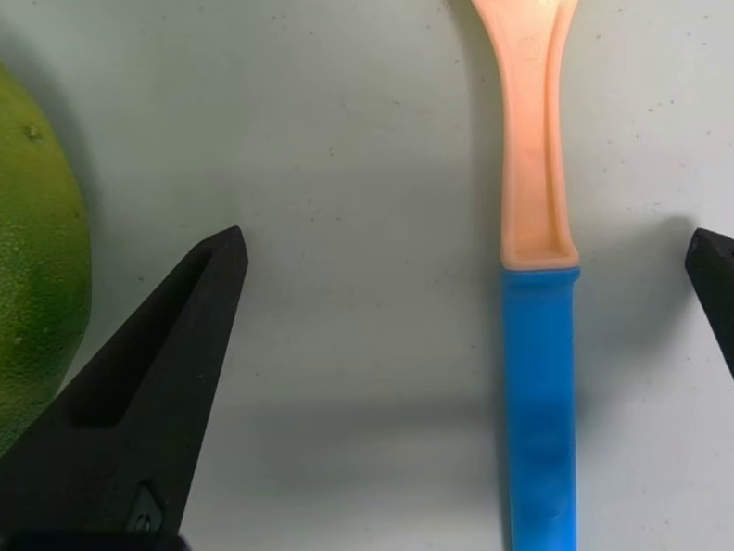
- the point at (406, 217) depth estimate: 130 mm
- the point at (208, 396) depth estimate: 106 mm
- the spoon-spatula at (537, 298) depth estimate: 118 mm
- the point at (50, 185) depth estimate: 105 mm
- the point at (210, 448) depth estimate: 141 mm
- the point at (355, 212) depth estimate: 131 mm
